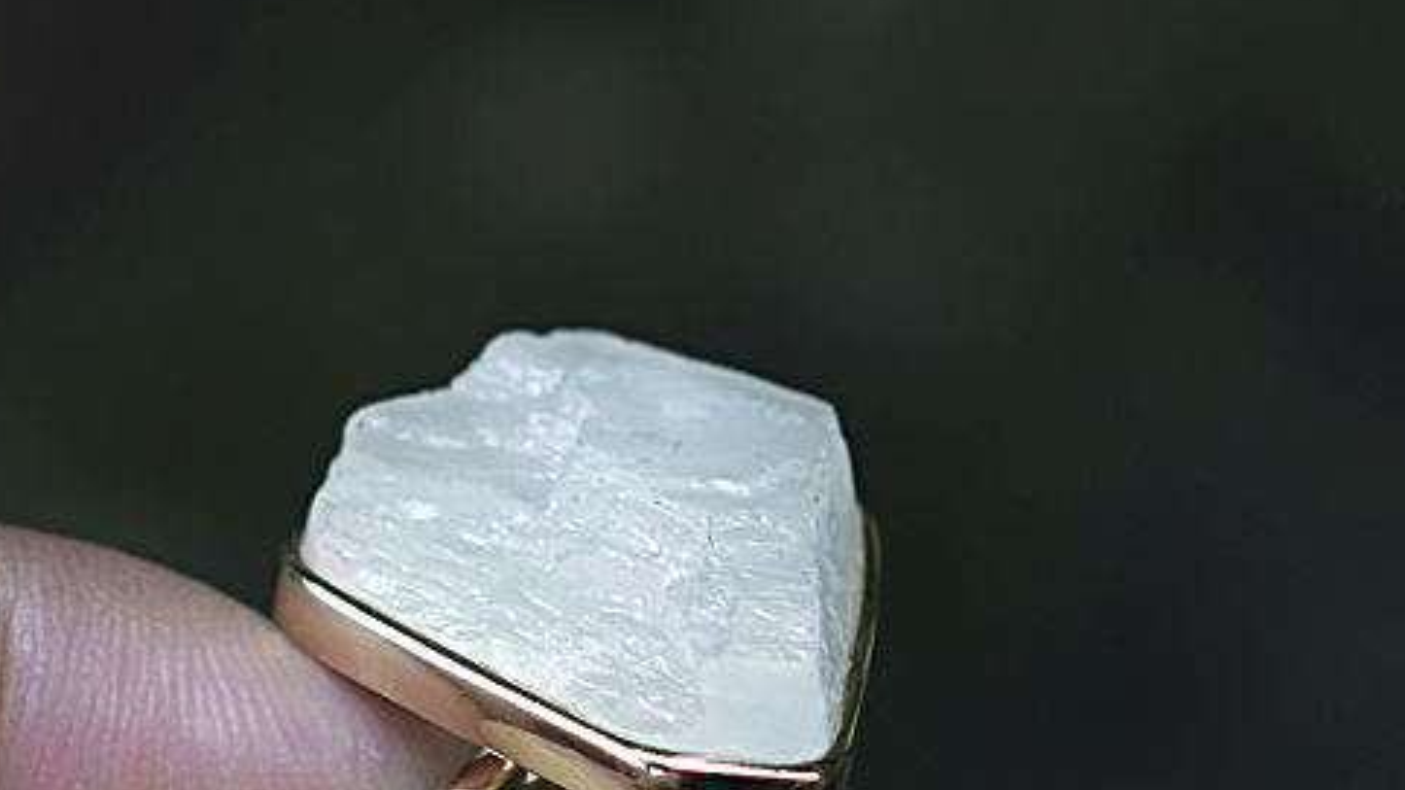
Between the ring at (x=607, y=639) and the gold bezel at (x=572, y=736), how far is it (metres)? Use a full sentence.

The direct distance between the gold bezel at (x=572, y=736) and the ring at (x=607, y=639) works out to 0.004 metres.

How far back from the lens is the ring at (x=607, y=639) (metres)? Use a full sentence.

In this image, the depth of the ring at (x=607, y=639) is roughly 0.156 metres.

